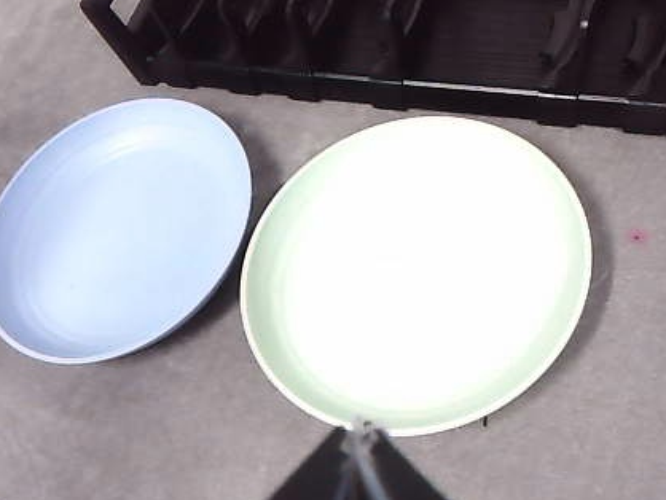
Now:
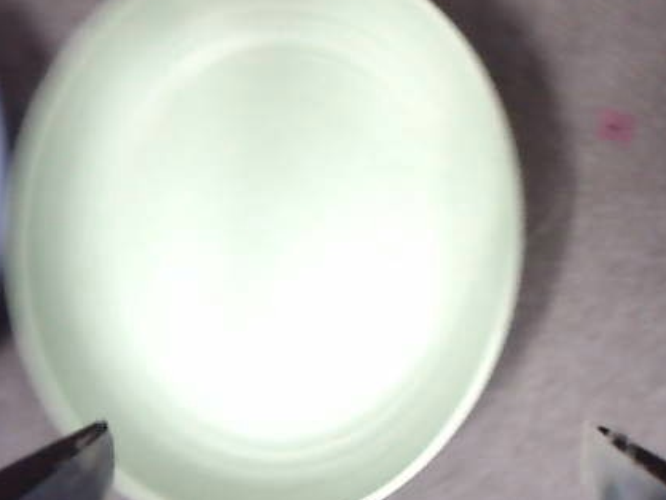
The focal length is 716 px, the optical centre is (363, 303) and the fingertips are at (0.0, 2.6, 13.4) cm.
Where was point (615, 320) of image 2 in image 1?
[637, 336]
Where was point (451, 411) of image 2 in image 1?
[528, 374]
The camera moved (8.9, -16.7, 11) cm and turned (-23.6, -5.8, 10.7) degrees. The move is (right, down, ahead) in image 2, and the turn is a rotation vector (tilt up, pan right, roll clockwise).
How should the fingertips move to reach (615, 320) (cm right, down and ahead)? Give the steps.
Match in image 1: (637, 336)
Lens distortion: small
Corrected for the turn = (637, 336) rotated by (23.6, 5.8, -10.7) degrees = (725, -45)
Parallax in y = -45 - 320 = -365 px
Pixels from centre = -45 - 303 = -348 px
Depth = (focal length · move down - pixels from centre · move ahead) / parallax = (716 · (-16.7) - (-348) · 11) / (-365) = (-11957.2 - (-3828)) / (-365) = -8129.2 / (-365) = 22.3 cm
Right of the camera = (x - centre x) · depth / focal length = (615 - 363) · 22.3 / 716 = 7.8 cm
Down from the camera = (y - centre y) · depth / focal length = (320 - 303) · 22.3 / 716 = 0.5 cm
Offset = (right, down, depth) - fingertips = (7.8, 0.5, 22.3) - (0.0, 2.6, 13.4) = (7.8, -2.1, 8.9) cm
If I closed now, would that point be between the fingertips? no
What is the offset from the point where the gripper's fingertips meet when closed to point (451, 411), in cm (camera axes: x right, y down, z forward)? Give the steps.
Match in image 1: (528, 374)
Lens distortion: small
Corrected for the turn = (528, 374) rotated by (23.6, 5.8, -10.7) degrees = (601, 27)
Parallax in y = 27 - 411 = -384 px
Pixels from centre = 27 - 303 = -276 px
Depth = (focal length · move down - pixels from centre · move ahead) / parallax = (716 · (-16.7) - (-276) · 11) / (-384) = (-11957.2 - (-3036)) / (-384) = -8921.2 / (-384) = 23.2 cm
Right of the camera = (x - centre x) · depth / focal length = (451 - 363) · 23.2 / 716 = 2.9 cm
Down from the camera = (y - centre y) · depth / focal length = (411 - 303) · 23.2 / 716 = 3.5 cm
Offset = (right, down, depth) - fingertips = (2.9, 3.5, 23.2) - (0.0, 2.6, 13.4) = (2.9, 0.9, 9.8) cm
If I closed now, would that point be between the fingertips? no
